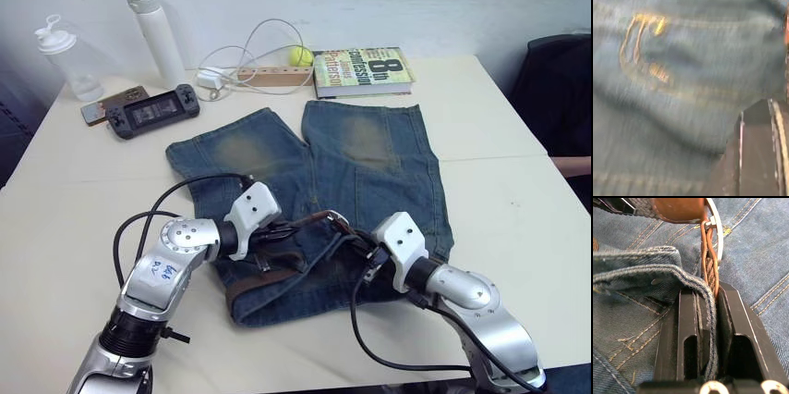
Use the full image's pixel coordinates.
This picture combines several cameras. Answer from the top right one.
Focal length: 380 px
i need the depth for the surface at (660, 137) 15.0 centimeters.
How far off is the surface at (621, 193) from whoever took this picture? The camera is 14.0 centimeters from the surface at (621, 193).
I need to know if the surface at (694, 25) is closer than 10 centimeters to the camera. no
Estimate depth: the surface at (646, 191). Estimated at 13.9 centimeters.
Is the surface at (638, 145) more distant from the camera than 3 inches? yes
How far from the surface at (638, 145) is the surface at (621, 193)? Somewhere around 1.9 centimeters.
